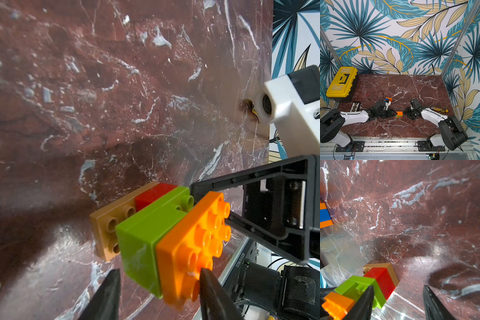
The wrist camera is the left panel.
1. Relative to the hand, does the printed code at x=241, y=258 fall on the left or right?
right
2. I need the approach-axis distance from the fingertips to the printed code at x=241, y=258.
roughly 7.9in
